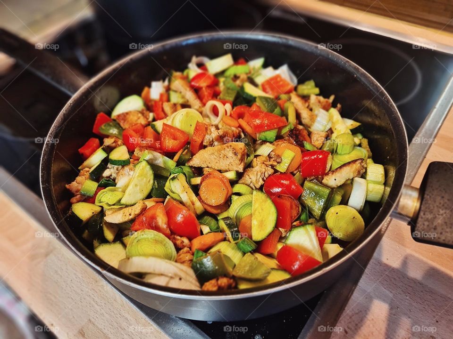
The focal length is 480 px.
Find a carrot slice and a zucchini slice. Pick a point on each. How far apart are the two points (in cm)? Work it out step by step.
Carrot slice: pixel (206, 241), depth ≈ 36.4 cm
Zucchini slice: pixel (262, 215), depth ≈ 36.3 cm
Difference across the image ≈ 4.7 cm
Depth difference = 36.4 - 36.3 = 0.1 cm
Distance = √(difference across the image² + depth difference²) = √(4.7² + 0.1²) = 4.7 cm
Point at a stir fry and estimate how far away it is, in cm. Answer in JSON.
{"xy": [224, 179], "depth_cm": 38.7}
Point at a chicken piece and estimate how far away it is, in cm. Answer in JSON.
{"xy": [221, 157], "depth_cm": 39.5}
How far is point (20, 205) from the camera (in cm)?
46.0
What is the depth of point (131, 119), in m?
0.46
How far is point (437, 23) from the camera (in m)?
0.50
